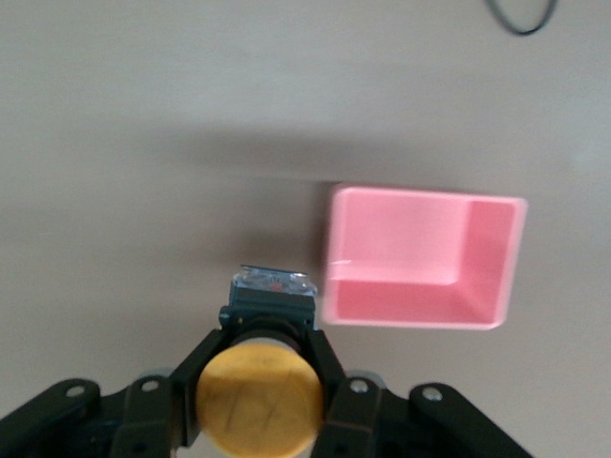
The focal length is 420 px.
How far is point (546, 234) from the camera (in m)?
0.397
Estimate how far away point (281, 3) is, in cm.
33.7
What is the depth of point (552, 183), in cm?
38.7
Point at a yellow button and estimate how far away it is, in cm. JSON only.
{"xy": [259, 393], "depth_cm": 12.1}
